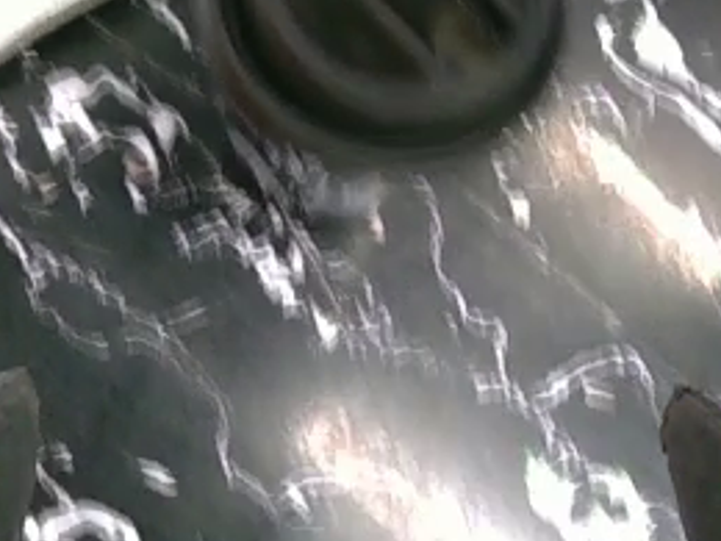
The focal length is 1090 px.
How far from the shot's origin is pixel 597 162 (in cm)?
36.5

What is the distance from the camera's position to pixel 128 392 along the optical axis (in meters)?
0.323

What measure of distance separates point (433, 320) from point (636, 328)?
69mm

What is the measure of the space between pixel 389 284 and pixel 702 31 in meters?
0.149

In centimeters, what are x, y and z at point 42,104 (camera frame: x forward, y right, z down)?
(33.5, -9.8, -5.1)

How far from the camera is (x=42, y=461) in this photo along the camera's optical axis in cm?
31.4

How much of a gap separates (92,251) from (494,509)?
0.147 m

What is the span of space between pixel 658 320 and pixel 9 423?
26.3 centimetres

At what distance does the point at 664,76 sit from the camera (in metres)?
0.376

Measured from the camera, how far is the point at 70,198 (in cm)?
33.1

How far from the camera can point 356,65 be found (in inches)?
9.30

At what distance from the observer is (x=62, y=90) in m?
0.337

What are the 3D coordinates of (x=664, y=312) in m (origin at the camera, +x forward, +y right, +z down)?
(0.358, 0.101, 0.014)

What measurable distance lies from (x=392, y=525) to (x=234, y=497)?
0.160 feet

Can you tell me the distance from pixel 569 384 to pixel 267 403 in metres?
0.097

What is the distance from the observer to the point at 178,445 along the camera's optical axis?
32.2 centimetres

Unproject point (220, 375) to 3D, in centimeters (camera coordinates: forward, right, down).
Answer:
(32.8, -4.2, 3.2)

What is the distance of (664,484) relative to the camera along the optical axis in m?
0.346
